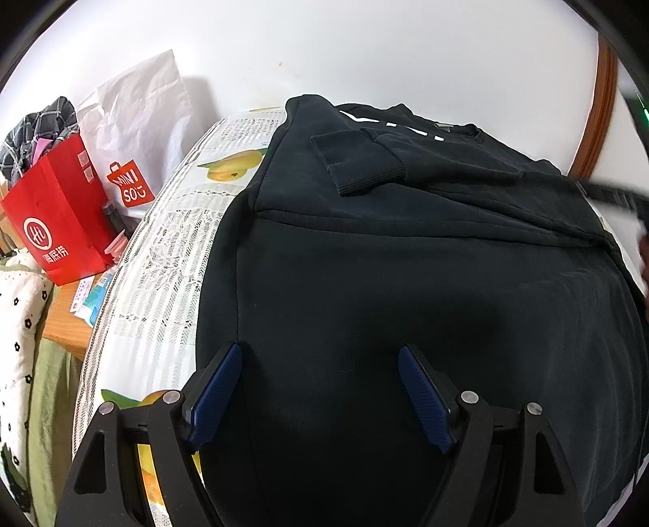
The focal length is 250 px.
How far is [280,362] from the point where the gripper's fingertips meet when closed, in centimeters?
3.1

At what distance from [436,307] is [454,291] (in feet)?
0.06

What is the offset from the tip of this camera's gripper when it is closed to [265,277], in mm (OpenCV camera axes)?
(-30, -37, 1)

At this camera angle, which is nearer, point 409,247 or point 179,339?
point 179,339

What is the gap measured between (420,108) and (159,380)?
0.55 meters

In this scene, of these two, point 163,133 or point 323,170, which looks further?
point 163,133

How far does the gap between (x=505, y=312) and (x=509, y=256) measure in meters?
0.06

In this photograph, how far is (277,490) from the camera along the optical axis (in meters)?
0.07

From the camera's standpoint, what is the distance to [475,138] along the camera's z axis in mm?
322

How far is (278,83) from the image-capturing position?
33.4 centimetres

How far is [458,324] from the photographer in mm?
119

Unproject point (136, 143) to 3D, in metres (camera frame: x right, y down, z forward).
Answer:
(-0.287, -0.212, 0.258)

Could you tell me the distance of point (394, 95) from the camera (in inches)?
14.17

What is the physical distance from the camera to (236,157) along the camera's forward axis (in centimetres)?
22.9

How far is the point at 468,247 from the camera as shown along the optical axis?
15.3cm

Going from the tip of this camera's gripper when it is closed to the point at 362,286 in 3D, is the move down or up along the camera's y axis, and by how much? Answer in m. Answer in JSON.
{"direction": "up", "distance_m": 0.031}

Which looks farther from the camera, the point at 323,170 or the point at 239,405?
the point at 323,170

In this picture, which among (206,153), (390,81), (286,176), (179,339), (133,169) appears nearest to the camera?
(179,339)

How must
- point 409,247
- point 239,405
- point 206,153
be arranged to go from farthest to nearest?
point 206,153
point 409,247
point 239,405

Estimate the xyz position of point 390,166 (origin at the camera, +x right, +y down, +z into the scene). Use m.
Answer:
(0.054, -0.090, 0.176)

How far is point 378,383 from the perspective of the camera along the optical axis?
0.10 metres

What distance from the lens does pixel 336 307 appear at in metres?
0.12

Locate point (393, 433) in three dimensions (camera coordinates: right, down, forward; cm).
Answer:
(3.0, 6.4, 8.7)

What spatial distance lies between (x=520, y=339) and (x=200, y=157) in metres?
0.34

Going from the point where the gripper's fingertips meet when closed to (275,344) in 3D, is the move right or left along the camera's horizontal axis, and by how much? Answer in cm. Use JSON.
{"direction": "left", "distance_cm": 2.1}

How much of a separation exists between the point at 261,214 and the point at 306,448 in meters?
0.14

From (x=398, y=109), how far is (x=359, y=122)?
15.3 cm
